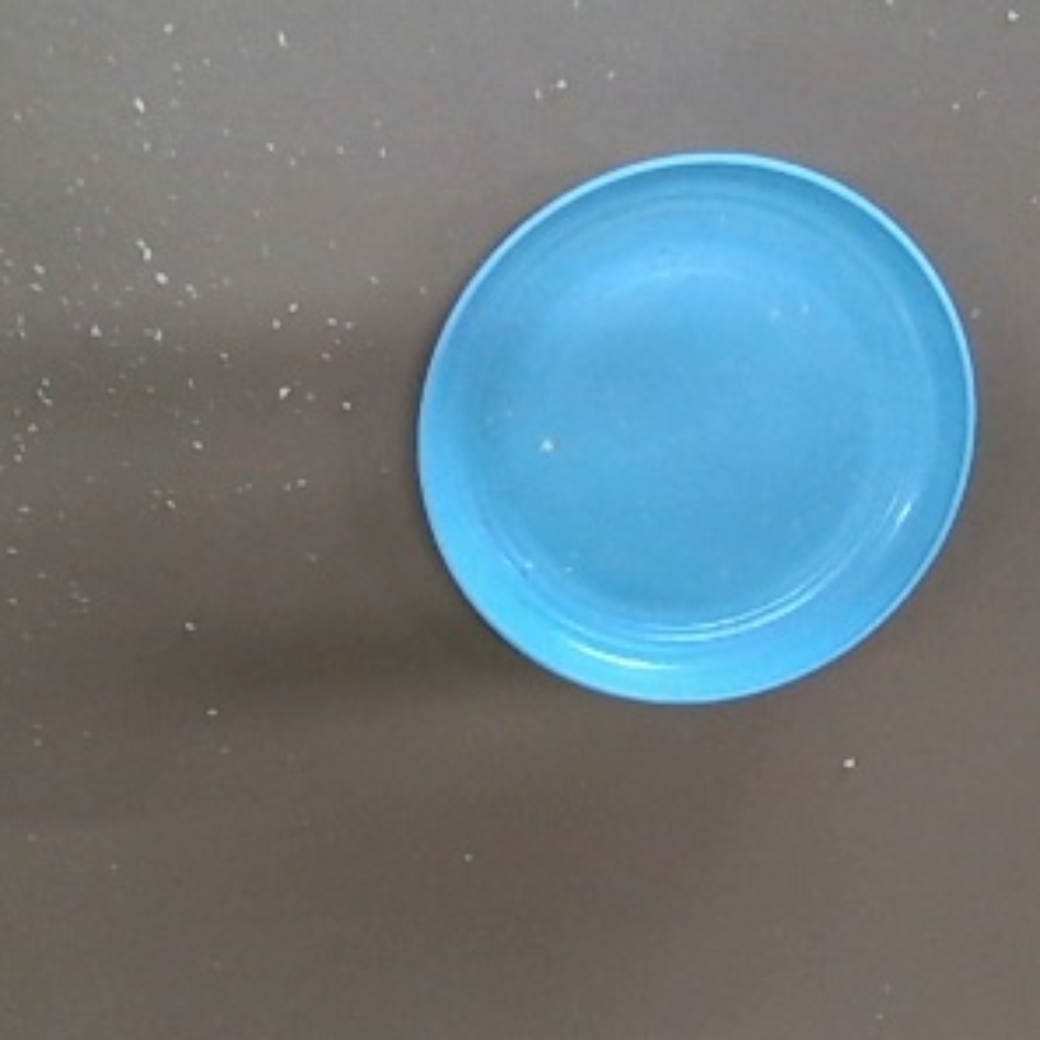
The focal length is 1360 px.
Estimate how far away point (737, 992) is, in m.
0.593
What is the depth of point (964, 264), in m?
0.492
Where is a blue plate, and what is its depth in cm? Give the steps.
Location: (702, 407)
Opposite edges: (421, 427), (975, 427)
Apparent span = 975 - 421 = 554 px
Actual span ≈ 19.8 cm
Distance from the camera = focal length * actual span / apparent span = 1360 * 19.8 / 554 = 48.6 cm
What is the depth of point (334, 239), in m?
0.469
